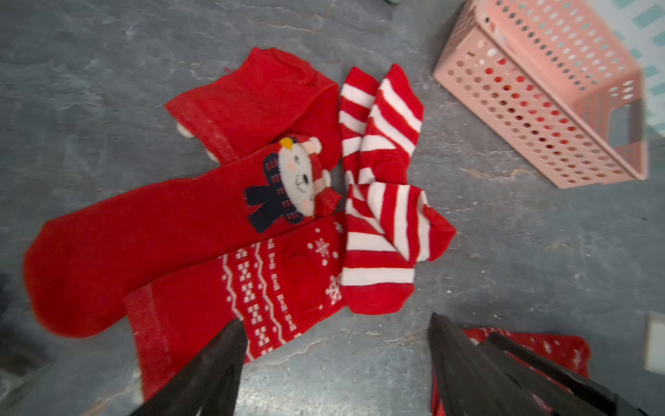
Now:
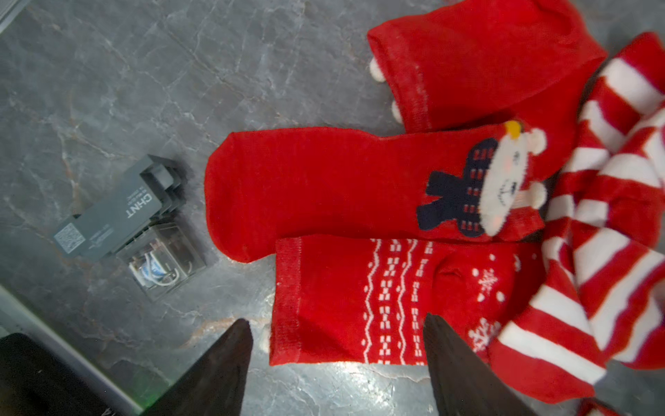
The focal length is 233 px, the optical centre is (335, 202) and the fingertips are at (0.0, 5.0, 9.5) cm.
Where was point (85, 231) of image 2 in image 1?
out of view
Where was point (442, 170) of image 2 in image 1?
[252, 184]
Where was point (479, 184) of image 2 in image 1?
[281, 185]
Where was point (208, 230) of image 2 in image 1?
[40, 323]
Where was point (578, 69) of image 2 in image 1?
[318, 97]
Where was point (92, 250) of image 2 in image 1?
out of view
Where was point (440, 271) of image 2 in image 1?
[286, 257]
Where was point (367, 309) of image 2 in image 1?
[235, 314]
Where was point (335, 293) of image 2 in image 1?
[200, 315]
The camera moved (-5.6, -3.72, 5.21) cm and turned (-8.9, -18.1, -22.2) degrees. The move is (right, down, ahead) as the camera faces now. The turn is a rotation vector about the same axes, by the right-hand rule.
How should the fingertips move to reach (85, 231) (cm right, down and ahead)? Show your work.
Same point in image 1: out of view, so can't triangulate
Estimated depth ≈ 13.2 cm
Right of the camera = (x - centre x) · depth / focal length = (85 - 335) · 13.2 / 233 = -14.2 cm
Down from the camera = (y - centre y) · depth / focal length = (231 - 202) · 13.2 / 233 = 1.6 cm
From the fingertips = (right, down, depth) - fingertips = (-14.2, 1.6, 13.2) - (0.0, 5.0, 9.5) = (-14.2, -3.4, 3.7) cm
Between the fingers? no
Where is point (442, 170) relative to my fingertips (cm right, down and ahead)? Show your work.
Same point in image 1: (252, 184)
Lens distortion: small
Corrected for the turn = (252, 184) rotated by (8.9, 18.1, 22.2) degrees = (345, 134)
Disparity in x = 345 - 442 = -97 px
Pixels from centre = 345 - 335 = 10 px
Depth = (focal length · move right - pixels from centre · move ahead) / disparity = (233 · (-5.6) - 10 · 5.21) / (-97) = (-1304.8 - 52.1) / (-97) = -1356.9 / (-97) = 14.0 cm
Right of the camera = (x - centre x) · depth / focal length = (442 - 335) · 14.0 / 233 = 6.4 cm
Down from the camera = (y - centre y) · depth / focal length = (170 - 202) · 14.0 / 233 = -1.9 cm
From the fingertips = (right, down, depth) - fingertips = (6.4, -1.9, 14.0) - (0.0, 5.0, 9.5) = (6.4, -6.9, 4.5) cm
Between the fingers? no
